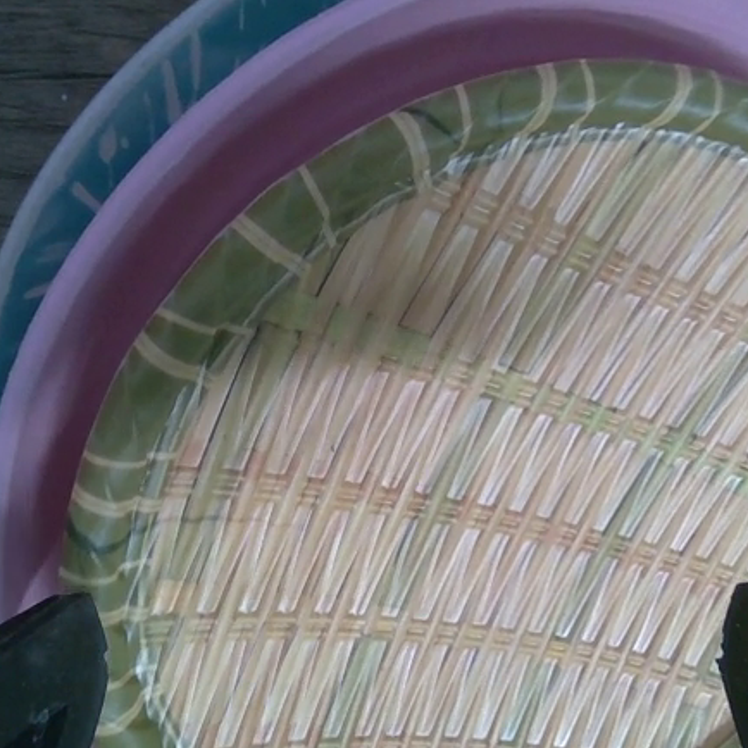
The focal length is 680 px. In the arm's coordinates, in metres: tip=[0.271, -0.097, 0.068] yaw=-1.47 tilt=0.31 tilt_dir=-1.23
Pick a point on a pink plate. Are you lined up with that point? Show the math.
Pink plate: at (442, 26)
Where the gripper would land: (359, 517)
Gap right in the picture ≈ 0.013 m
Gap up in the picture ≈ 0.080 m
Picture right, in the arm's axes = (cos(yaw), sin(yaw)) = (cos(-1.47), sin(-1.47)) = (0.101, -0.995)
Picture up, in the arm's axes = (-sin(yaw), cos(yaw)) = (0.995, 0.101)
Move = gap right · picture right + gap up · picture up = 0.013 · (0.101, -0.995) + 0.080 · (0.995, 0.101) = (0.081, -0.005) m
Target = tip + move = (0.271, -0.097) + (0.081, -0.005) = (0.352, -0.102) m
Length of the move = √(0.081² + (-0.005)²) = 0.081 m
Lined up (within 0.02 m)? 0.081 ≥ 0.02, so no
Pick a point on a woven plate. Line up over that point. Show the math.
Woven plate: at (561, 361)
Where the gripper would land: (359, 517)
Gap right in the picture ≈ 0.038 m
Gap up in the picture ≈ 0.026 m
Picture right, in the arm's axes = (cos(yaw), sin(yaw)) = (cos(-1.47), sin(-1.47)) = (0.101, -0.995)
Picture up, in the arm's axes = (-sin(yaw), cos(yaw)) = (0.995, 0.101)
Move = gap right · picture right + gap up · picture up = 0.038 · (0.101, -0.995) + 0.026 · (0.995, 0.101) = (0.030, -0.035) m
Target = tip + move = (0.271, -0.097) + (0.030, -0.035) = (0.301, -0.132) m
Length of the move = √(0.030² + (-0.035)²) = 0.046 m
Lined up to begin with (within 0.02 m)? 0.046 ≥ 0.02, so no
